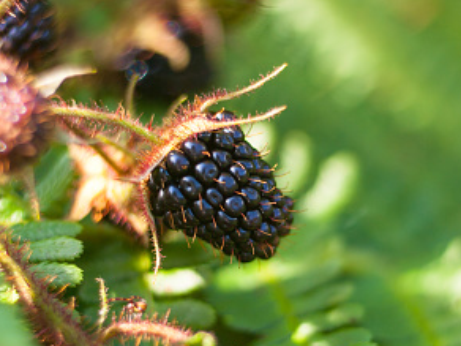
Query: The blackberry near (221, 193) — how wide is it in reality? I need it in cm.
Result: A grasp on the blackberry near (221, 193) requires a jaw opening of about 1.5 cm.
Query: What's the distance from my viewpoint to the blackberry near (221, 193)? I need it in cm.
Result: The camera depth at the blackberry near (221, 193) is 14.0 cm.
